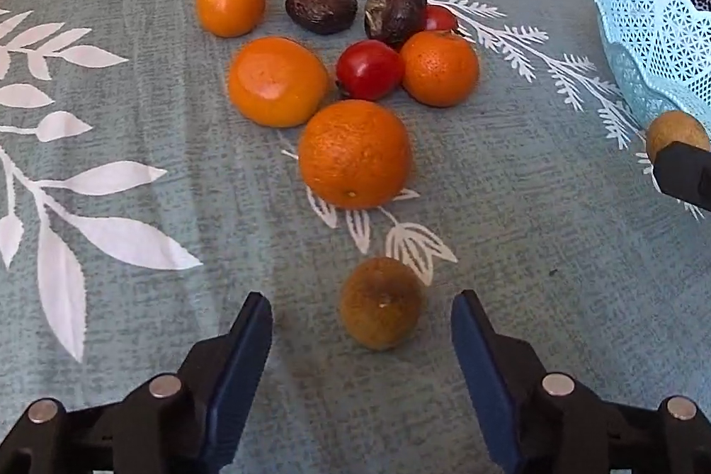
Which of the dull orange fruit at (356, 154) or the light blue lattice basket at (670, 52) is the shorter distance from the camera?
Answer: Should be the dull orange fruit.
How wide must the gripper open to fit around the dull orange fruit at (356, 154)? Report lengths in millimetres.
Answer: Roughly 38 mm.
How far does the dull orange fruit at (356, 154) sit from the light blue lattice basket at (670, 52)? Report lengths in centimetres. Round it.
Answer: It comes to 32 cm.
